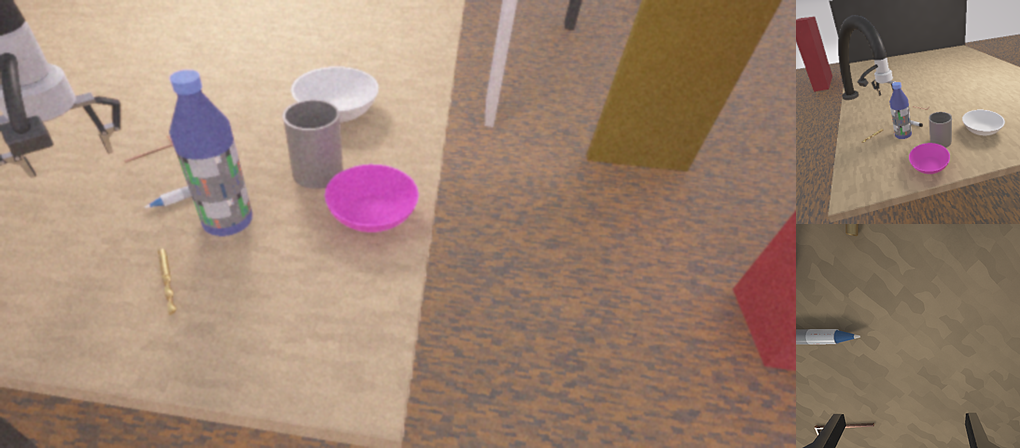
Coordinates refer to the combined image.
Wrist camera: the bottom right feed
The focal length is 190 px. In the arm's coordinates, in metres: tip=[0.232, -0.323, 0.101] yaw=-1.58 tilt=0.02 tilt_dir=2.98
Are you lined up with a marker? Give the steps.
Marker: at (813, 336)
Going straight down, the gripper lands at: (914, 353)
Gap right in the image ~ -0.094 m
Gap up in the image ~ 0.026 m
Image right, in the arm's axes = (cos(yaw), sin(yaw)) = (cos(-1.58), sin(-1.58)) = (-0.009, -1.000)
Image up, in the arm's axes = (-sin(yaw), cos(yaw)) = (1.000, -0.009)
Move = gap right * image right + gap up * image up = -0.094 * (-0.009, -1.000) + 0.026 * (1.000, -0.009) = (0.027, 0.094) m
Goal = tip + move = (0.232, -0.323) + (0.027, 0.094) = (0.259, -0.229) m
Length of the move = sqrt(0.027**2 + 0.094**2) = 0.098 m
Lined up (within 0.02 m)? 0.098 >= 0.02, so no
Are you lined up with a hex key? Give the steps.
Hex key: at (848, 426)
Going straight down, the gripper lands at: (914, 353)
Gap right in the image ~ -0.088 m
Gap up in the image ~ -0.104 m
Image right, in the arm's axes = (cos(yaw), sin(yaw)) = (cos(-1.58), sin(-1.58)) = (-0.009, -1.000)
Image up, in the arm's axes = (-sin(yaw), cos(yaw)) = (1.000, -0.009)
Move = gap right * image right + gap up * image up = -0.088 * (-0.009, -1.000) + (-0.104) * (1.000, -0.009) = (-0.103, 0.089) m
Goal = tip + move = (0.232, -0.323) + (-0.103, 0.089) = (0.129, -0.234) m
Length of the move = sqrt((-0.103)**2 + 0.089**2) = 0.136 m
Lined up (within 0.02 m)? 0.136 >= 0.02, so no
